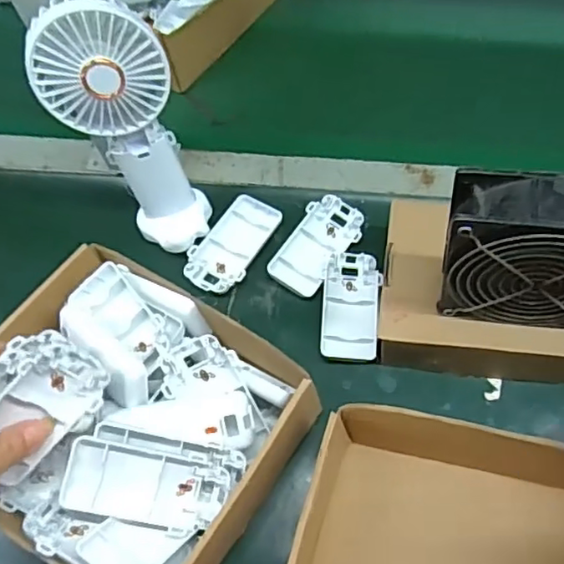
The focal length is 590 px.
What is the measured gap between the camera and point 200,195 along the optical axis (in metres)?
0.555

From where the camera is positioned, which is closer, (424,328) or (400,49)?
(424,328)

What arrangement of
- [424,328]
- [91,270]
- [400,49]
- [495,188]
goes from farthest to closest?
[400,49] > [91,270] > [424,328] > [495,188]

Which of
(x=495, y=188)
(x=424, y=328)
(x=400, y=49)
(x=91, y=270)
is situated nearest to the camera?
(x=495, y=188)

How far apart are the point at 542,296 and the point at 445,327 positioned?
75mm

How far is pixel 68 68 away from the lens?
1.442ft

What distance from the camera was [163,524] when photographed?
375 millimetres

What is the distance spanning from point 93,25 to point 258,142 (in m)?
0.439

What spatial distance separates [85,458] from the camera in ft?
1.236

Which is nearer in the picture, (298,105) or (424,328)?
(424,328)

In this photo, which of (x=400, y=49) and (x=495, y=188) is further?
(x=400, y=49)

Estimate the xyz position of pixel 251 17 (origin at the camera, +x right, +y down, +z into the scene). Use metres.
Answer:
(-0.026, -0.284, 0.687)

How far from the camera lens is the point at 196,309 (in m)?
0.443

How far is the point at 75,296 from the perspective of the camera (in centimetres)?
46.3

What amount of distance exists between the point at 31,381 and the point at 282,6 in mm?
610

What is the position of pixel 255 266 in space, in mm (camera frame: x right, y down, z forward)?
(-20, -11, 527)

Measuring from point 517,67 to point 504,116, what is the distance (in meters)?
0.058

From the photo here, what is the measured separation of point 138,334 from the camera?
44.1 cm

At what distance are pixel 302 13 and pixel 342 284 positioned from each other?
46.2 cm

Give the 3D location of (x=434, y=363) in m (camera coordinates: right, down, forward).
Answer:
(0.120, 0.065, 0.444)

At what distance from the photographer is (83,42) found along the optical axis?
1.404ft

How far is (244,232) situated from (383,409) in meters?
0.223

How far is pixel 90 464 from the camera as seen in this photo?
0.377 m
